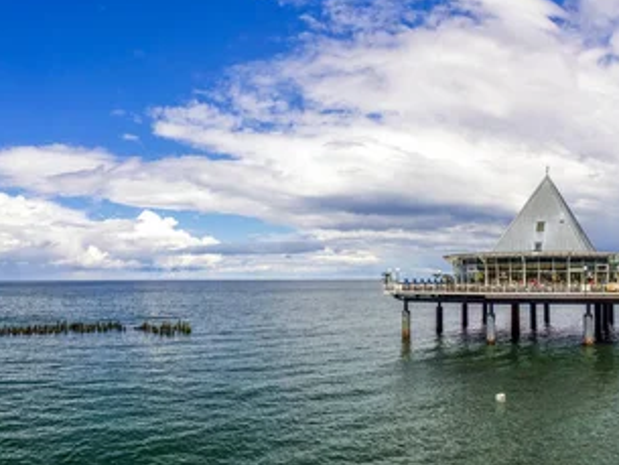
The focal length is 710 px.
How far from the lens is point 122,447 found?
25.4 metres

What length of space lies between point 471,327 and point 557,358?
82.7ft

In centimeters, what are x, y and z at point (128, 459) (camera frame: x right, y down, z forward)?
(-595, 751, 2394)

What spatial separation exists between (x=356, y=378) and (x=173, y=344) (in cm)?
2275

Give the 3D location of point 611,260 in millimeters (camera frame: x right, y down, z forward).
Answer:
(26488, 2491, 61643)

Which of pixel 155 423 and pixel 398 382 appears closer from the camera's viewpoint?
pixel 155 423

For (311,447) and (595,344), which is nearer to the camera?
(311,447)

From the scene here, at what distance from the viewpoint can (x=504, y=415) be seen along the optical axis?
2943 centimetres

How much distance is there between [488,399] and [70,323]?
5423cm

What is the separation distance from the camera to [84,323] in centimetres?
7487

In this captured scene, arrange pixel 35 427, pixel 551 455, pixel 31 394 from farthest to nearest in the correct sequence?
1. pixel 31 394
2. pixel 35 427
3. pixel 551 455

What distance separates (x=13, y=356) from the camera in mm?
50592

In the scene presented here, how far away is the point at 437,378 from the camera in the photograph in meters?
39.2

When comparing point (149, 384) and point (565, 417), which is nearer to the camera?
point (565, 417)

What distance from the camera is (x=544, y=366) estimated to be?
42666 millimetres

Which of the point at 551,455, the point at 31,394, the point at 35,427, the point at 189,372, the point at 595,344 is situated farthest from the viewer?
the point at 595,344

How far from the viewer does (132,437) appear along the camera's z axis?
26869mm

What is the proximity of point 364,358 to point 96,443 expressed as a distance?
2416 centimetres

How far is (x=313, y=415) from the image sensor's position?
29967 millimetres

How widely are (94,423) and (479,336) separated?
128 feet

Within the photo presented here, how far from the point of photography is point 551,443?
24945 millimetres

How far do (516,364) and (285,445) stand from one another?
22731 mm

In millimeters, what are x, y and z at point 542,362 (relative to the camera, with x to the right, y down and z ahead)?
(14613, 8117, 44345)
